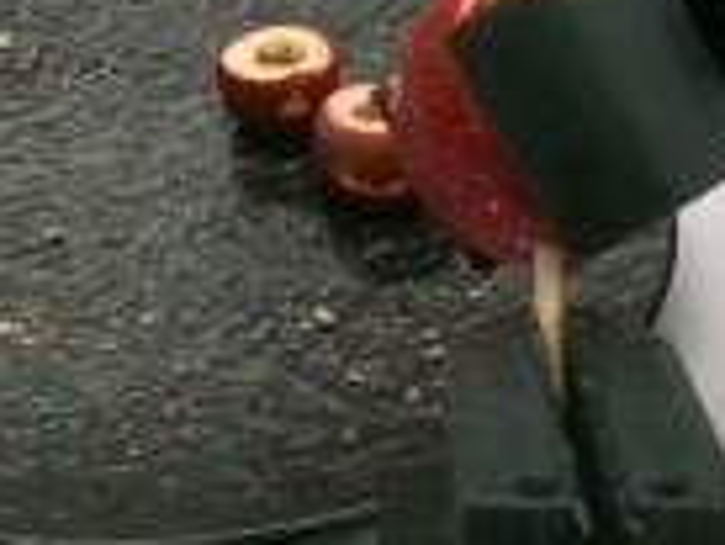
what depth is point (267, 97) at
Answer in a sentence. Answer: Point (267, 97) sits about 28.0 cm away.
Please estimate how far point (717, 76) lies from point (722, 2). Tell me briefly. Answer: Just about 0.6 cm.
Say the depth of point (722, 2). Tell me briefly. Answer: 9.8 cm.
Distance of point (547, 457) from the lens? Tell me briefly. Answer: Maybe 8.3 cm.
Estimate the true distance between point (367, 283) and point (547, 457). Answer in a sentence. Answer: The distance is about 16.4 cm.
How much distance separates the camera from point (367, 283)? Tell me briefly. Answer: About 24.6 cm from the camera.
